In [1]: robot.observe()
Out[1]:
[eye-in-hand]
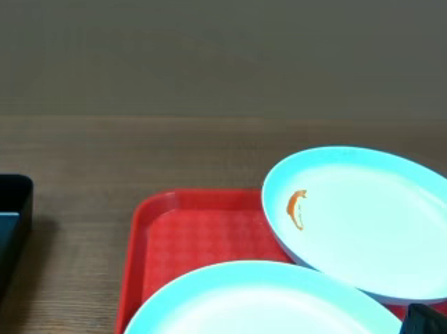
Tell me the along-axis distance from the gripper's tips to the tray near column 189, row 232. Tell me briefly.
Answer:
Approx. 257mm.
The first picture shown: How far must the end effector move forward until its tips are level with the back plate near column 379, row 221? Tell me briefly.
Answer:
262mm ahead.
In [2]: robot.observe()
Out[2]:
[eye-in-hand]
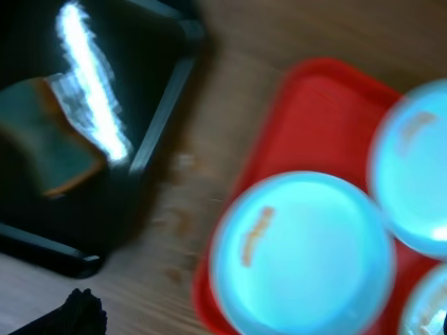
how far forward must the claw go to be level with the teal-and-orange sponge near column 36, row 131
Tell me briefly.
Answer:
235mm in the pointing direction.
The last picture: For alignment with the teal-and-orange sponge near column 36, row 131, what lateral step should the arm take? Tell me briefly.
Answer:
220mm left, approximately.
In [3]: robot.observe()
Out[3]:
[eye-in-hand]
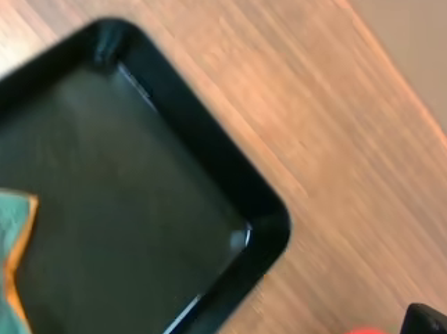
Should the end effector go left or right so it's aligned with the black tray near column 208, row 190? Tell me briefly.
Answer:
From what I can see, right.
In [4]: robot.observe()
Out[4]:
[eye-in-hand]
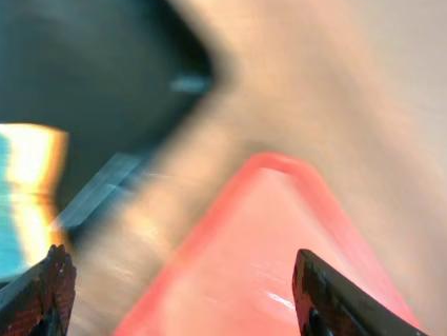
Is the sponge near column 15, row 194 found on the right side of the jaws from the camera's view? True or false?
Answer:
False
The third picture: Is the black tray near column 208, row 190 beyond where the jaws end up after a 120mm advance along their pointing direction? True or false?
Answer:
True
